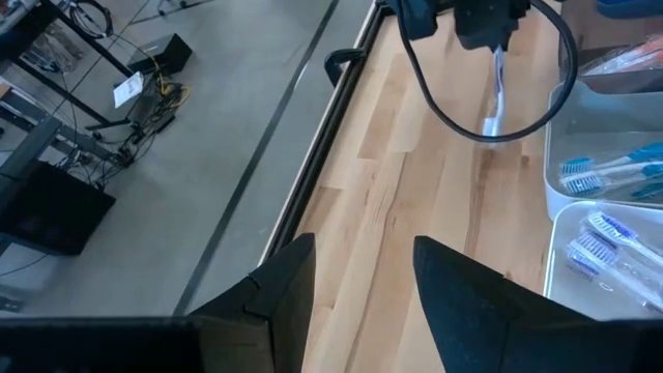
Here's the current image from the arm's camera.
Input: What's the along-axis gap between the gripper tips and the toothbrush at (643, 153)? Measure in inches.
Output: Approximately 7.7 inches.
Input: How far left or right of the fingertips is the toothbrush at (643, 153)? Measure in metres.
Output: 0.267 metres to the right, roughly.
